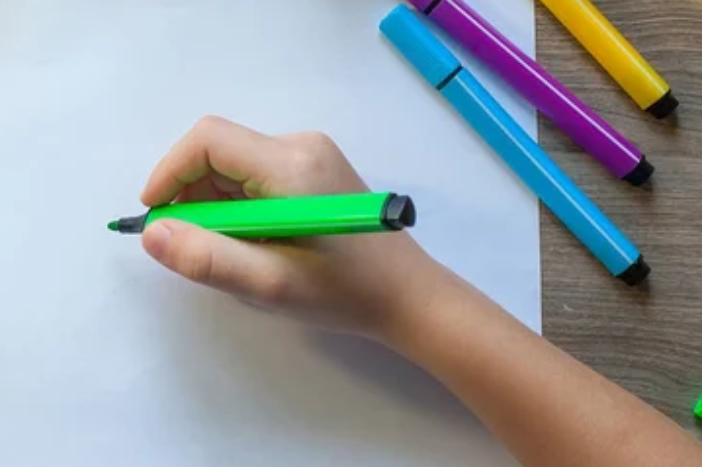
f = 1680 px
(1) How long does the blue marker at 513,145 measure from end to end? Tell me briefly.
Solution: Looks like 131 mm.
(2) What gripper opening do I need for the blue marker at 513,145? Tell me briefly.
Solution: Approximately 11 mm.
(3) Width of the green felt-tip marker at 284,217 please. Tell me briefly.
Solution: It measures about 11 mm.
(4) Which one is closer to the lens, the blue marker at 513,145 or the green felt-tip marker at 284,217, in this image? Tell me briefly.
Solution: The closer one is the green felt-tip marker.
